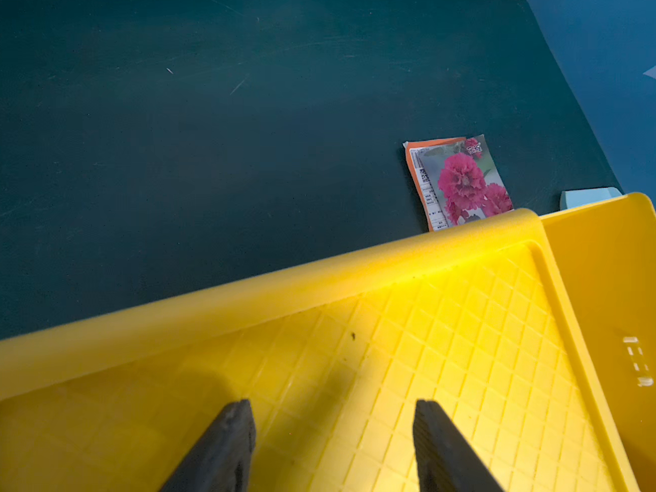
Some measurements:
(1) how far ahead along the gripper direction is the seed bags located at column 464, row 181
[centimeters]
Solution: 32.8 cm.
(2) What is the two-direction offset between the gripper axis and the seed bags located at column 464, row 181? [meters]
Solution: 0.164 m to the right / 0.076 m down.
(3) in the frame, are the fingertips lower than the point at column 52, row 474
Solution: No.
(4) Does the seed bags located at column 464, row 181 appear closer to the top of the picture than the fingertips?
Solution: Yes.
